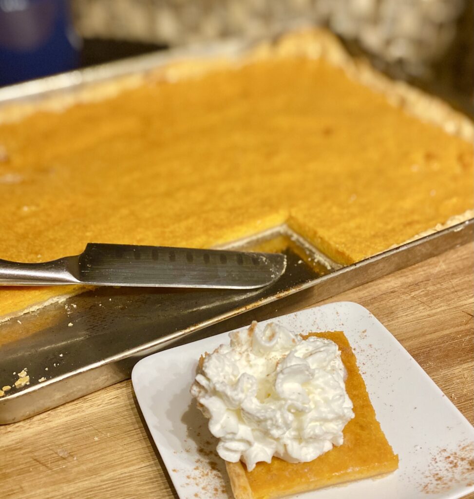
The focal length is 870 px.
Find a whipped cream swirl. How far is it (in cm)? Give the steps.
Pixel: (274, 396)
Edge pixels: (190, 389), (350, 403)
Size in the image = sqrt((350 - 190)^2 + (403 - 389)^2) = 161 px
Real size ≈ 7.0 cm
Depth = focal length * real size / size in the image = 870 * 7.0 / 161 = 37.8 cm
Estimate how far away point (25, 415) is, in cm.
42.8
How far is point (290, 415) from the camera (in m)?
0.372
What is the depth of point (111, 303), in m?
0.491
